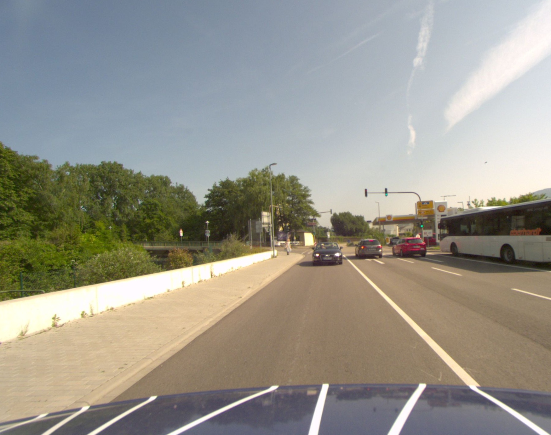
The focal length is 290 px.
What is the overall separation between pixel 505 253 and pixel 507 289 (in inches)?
281

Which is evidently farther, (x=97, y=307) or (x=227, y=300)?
(x=227, y=300)

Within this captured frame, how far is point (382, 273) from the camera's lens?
12335 millimetres

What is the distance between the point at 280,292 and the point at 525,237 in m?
11.3

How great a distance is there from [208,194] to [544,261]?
2505 inches

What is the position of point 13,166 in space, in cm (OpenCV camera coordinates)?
(-3709, -699, 5020)

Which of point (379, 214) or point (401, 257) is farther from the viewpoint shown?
point (379, 214)

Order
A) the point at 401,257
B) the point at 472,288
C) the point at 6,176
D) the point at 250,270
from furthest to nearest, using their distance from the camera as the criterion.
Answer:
1. the point at 6,176
2. the point at 401,257
3. the point at 250,270
4. the point at 472,288

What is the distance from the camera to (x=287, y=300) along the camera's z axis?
7.82 metres

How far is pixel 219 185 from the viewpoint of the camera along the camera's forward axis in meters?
71.2

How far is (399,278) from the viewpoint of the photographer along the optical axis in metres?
10.5

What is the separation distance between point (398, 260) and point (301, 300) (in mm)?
12922

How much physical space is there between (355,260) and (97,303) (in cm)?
1628

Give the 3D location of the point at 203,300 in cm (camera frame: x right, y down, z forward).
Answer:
(-192, 233, 835)

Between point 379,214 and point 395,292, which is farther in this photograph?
point 379,214

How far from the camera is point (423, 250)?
17.8 m

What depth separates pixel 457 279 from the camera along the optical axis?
947 cm

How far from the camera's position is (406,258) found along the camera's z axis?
18.7m

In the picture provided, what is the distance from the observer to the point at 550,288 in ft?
22.8

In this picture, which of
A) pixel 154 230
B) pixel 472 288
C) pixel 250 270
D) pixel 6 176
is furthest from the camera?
pixel 154 230

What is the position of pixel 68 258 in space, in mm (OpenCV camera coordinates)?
(-15963, 3437, 25947)

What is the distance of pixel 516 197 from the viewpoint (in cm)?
3119

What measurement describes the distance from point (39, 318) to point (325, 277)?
8.79m
